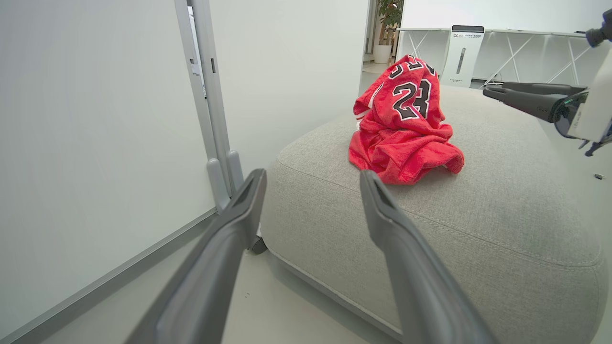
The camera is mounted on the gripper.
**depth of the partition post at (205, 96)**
23.0 in

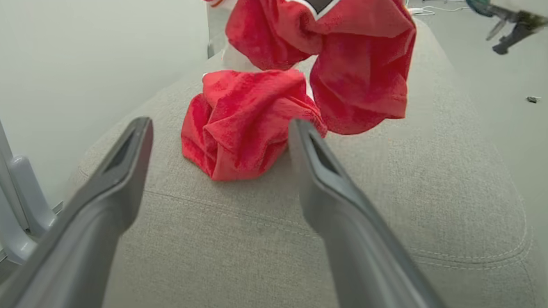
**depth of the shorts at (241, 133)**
12.7 in

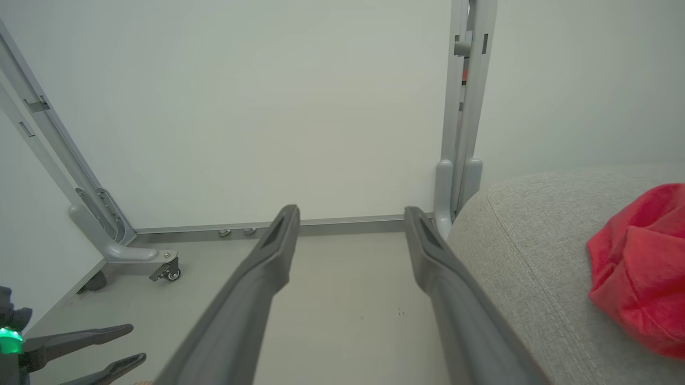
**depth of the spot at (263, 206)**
27.9 in

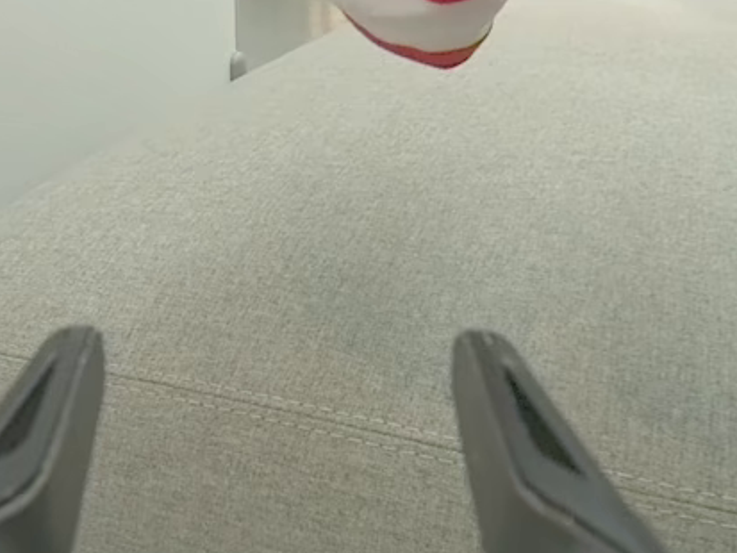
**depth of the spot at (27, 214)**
16.5 in

